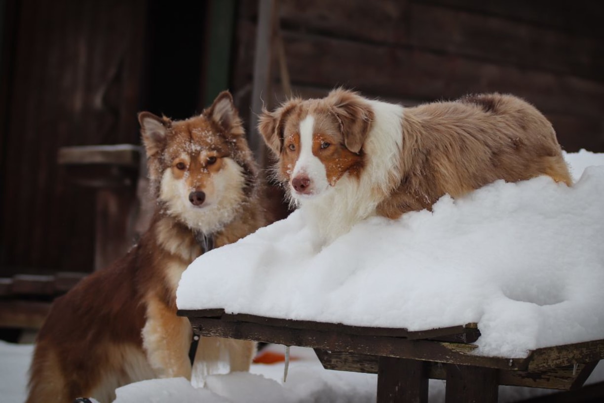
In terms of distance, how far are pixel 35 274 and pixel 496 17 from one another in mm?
5293

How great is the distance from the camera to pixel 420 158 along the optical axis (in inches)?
96.0

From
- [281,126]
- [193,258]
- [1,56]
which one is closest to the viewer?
[281,126]

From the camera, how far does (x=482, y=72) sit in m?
6.18

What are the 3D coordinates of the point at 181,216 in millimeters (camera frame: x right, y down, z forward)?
(-666, 80, 3643)

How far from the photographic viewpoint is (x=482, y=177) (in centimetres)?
241

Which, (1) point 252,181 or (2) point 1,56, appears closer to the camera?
(1) point 252,181

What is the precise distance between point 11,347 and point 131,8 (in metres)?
3.57

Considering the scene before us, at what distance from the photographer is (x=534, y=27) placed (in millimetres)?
6441

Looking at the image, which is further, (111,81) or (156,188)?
(111,81)

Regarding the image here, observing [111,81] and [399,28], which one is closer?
[399,28]

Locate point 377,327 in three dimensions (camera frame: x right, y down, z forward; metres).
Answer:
(0.23, 0.38, 2.02)

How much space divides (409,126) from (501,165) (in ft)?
1.21

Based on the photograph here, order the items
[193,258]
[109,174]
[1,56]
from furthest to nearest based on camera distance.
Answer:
1. [1,56]
2. [109,174]
3. [193,258]

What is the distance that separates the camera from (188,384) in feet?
9.46

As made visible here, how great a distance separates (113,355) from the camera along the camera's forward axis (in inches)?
147

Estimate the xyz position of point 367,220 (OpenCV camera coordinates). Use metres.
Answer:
(0.24, 0.07, 2.43)

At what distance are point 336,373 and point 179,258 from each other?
1026 millimetres

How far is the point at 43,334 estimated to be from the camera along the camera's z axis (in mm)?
3922

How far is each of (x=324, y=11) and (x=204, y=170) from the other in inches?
97.2

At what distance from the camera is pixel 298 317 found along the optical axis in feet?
7.03

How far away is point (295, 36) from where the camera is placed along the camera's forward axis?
5434 millimetres

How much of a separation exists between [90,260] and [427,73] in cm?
410
